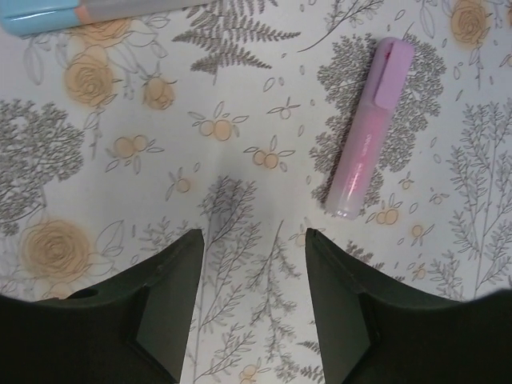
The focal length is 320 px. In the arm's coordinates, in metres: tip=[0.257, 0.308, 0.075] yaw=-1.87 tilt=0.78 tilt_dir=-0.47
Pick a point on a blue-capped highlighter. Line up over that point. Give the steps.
Blue-capped highlighter: at (24, 18)
Going straight down, the gripper lands at: (239, 215)
Error right in the picture ≈ -0.113 m
Error up in the picture ≈ 0.109 m
Picture right, in the arm's axes = (cos(yaw), sin(yaw)) = (cos(-1.87), sin(-1.87)) = (-0.295, -0.956)
Picture up, in the arm's axes = (-sin(yaw), cos(yaw)) = (0.956, -0.295)
Move = error right × picture right + error up × picture up = -0.113 × (-0.295, -0.956) + 0.109 × (0.956, -0.295) = (0.138, 0.076) m
Goal = tip + move = (0.257, 0.308) + (0.138, 0.076) = (0.395, 0.384) m
Distance to move = √(0.138² + 0.076²) = 0.158 m
Lined up before the move (within 0.02 m)? 0.158 ≥ 0.02, so no
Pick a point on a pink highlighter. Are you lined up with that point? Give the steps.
Pink highlighter: at (395, 54)
Going straight down, the gripper lands at: (239, 215)
Error right in the picture ≈ 0.093 m
Error up in the picture ≈ 0.100 m
Picture right, in the arm's axes = (cos(yaw), sin(yaw)) = (cos(-1.87), sin(-1.87)) = (-0.295, -0.956)
Picture up, in the arm's axes = (-sin(yaw), cos(yaw)) = (0.956, -0.295)
Move = error right × picture right + error up × picture up = 0.093 × (-0.295, -0.956) + 0.100 × (0.956, -0.295) = (0.068, -0.118) m
Goal = tip + move = (0.257, 0.308) + (0.068, -0.118) = (0.325, 0.190) m
Distance to move = √(0.068² + (-0.118)²) = 0.136 m
Lined up (within 0.02 m)? 0.136 ≥ 0.02, so no
